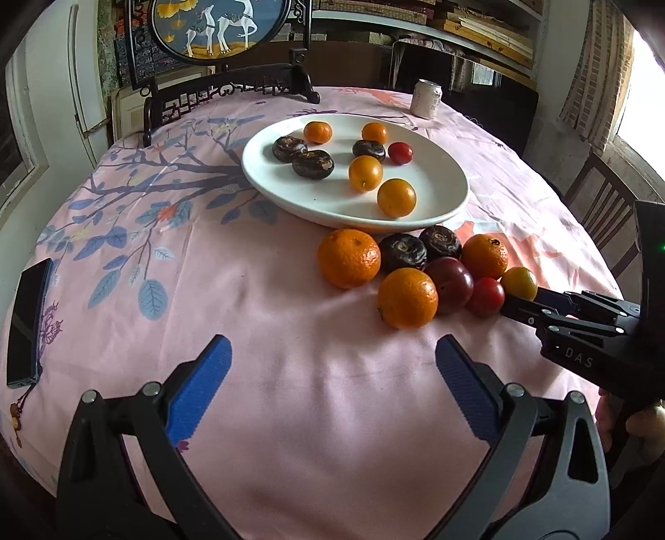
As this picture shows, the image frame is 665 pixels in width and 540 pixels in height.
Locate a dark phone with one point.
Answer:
(29, 322)

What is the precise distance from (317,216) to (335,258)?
3.9cm

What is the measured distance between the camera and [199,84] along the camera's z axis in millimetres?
384

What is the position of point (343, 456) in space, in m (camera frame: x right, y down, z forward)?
(0.006, 0.105, 0.110)

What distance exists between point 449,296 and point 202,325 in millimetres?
173

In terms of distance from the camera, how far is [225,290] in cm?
17.6

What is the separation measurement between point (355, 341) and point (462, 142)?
0.443m

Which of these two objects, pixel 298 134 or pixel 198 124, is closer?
pixel 298 134

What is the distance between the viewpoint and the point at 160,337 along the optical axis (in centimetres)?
14.5

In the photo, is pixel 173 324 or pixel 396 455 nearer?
pixel 396 455

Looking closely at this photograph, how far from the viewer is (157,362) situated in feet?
0.437

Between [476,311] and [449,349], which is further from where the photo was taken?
[476,311]

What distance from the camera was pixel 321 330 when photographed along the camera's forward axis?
0.539ft

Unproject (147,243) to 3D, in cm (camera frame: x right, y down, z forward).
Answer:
(-17.9, -2.0, 19.9)

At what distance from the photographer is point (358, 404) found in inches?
5.25

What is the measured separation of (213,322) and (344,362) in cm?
9.3

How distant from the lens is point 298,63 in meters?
0.457

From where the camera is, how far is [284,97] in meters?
0.504
